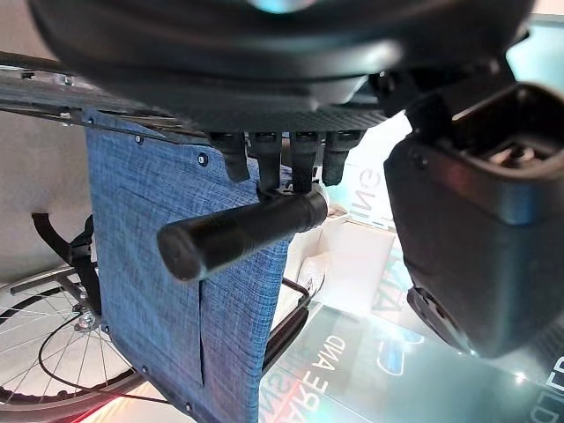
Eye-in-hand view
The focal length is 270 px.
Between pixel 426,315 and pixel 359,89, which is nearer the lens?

Pixel 359,89.

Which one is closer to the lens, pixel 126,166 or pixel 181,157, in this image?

Pixel 181,157.

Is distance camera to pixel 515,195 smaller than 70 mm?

Yes.

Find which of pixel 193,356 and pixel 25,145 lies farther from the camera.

Pixel 25,145.

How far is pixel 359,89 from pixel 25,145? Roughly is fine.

Approx. 857 mm.

